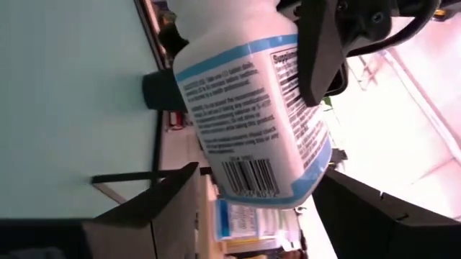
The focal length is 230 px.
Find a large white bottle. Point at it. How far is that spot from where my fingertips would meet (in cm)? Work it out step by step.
Where the fingertips would meet: pixel (254, 170), depth ≈ 10.9 cm
Large white bottle: pixel (263, 133), depth ≈ 8.6 cm
Forward = object depth − fingertip depth = 8.6 − 10.9 = -2.3 cm
Right of the fingertips ≈ 0.1 cm
Down from the fingertips ≈ -1.7 cm
Distance = √(forward² + right² + down²) = √((-2.3)² + 0.1² + (-1.7)²) = 2.9 cm
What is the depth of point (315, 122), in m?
0.098
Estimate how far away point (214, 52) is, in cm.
8.4
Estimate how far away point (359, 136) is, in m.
3.025
